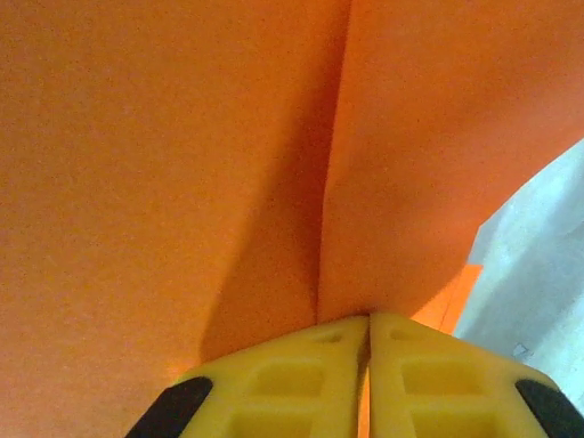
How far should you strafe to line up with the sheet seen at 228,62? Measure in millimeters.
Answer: Just about 16 millimeters left.
